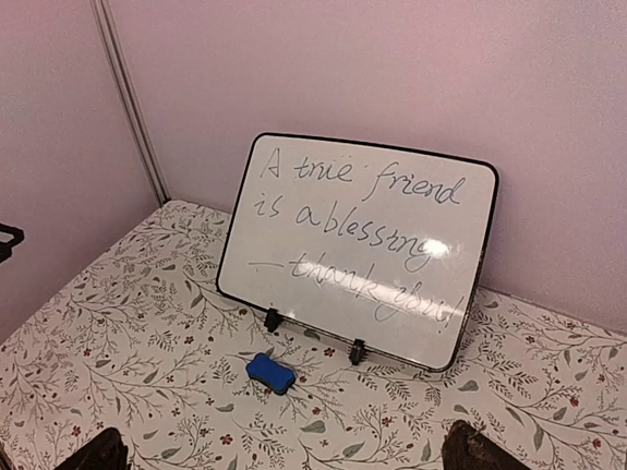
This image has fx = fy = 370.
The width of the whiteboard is 29.2 centimeters.
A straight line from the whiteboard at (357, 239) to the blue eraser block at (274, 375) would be 23.0 centimeters long.
